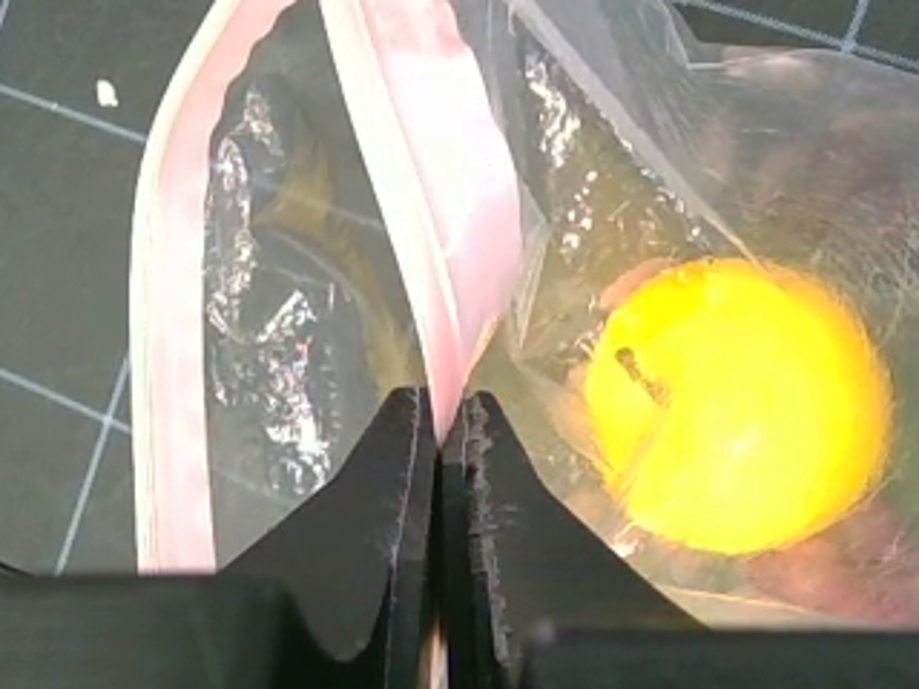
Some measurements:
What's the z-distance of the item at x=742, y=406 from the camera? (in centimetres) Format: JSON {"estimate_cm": 28.2}
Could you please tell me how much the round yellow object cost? I'm sorry, but I can't tell its price from a photo.
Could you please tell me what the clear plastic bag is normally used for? It is normally used for holding and storing small items.
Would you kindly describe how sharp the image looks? Somewhat soft and low in detail.
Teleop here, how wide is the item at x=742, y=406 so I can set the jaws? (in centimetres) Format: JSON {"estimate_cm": 8.0}
